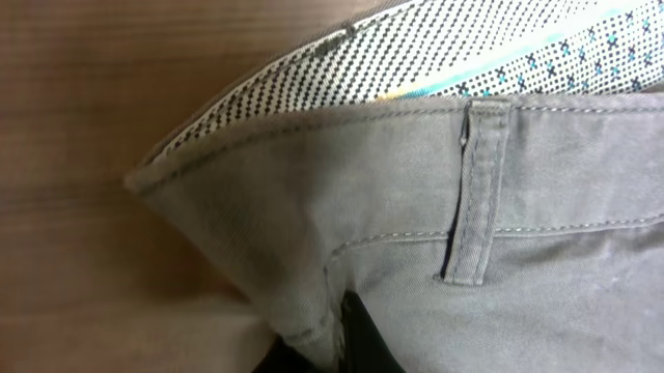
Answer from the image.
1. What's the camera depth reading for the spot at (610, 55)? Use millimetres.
95 mm
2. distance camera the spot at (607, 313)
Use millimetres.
117 mm
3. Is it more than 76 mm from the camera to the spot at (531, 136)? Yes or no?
yes
